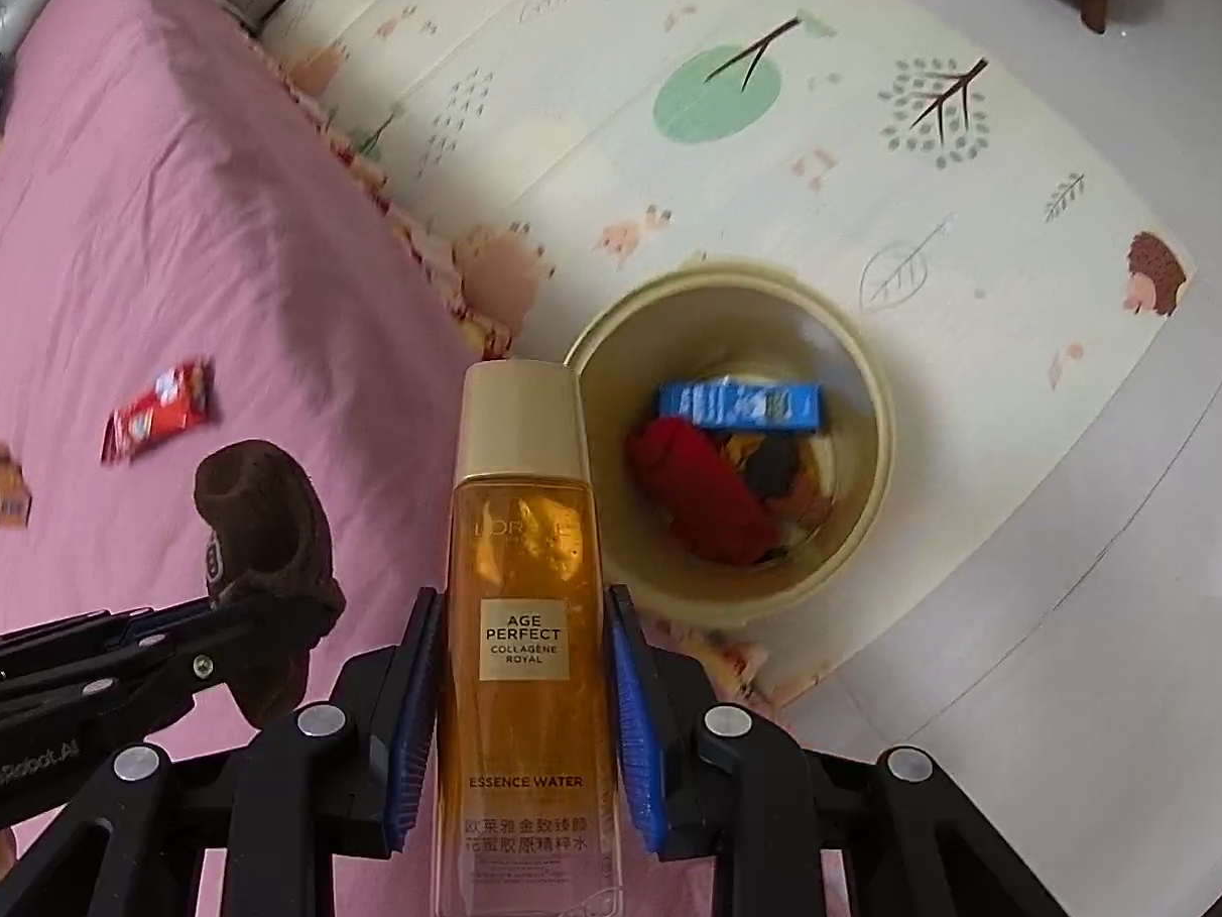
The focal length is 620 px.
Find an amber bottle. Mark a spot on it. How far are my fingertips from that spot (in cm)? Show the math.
Where the fingertips would meet: at (523, 620), depth ≈ 12.9 cm
Amber bottle: at (522, 639), depth ≈ 10.1 cm
Forward = object depth − fingertip depth = 10.1 − 12.9 = -2.8 cm
Right of the fingertips ≈ 0.0 cm
Down from the fingertips ≈ -0.5 cm
Straight-line distance = √(forward² + right² + down²) = √((-2.8)² + 0.0² + (-0.5)²) = 2.8 cm
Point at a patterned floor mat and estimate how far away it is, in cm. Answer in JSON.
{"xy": [724, 74], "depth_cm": 73.0}
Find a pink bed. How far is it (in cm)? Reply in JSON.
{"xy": [200, 256], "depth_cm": 37.2}
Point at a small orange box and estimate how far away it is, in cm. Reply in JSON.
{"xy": [3, 483], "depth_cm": 43.0}
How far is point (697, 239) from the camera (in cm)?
73.0
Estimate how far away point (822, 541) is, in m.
0.575
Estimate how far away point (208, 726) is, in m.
0.303
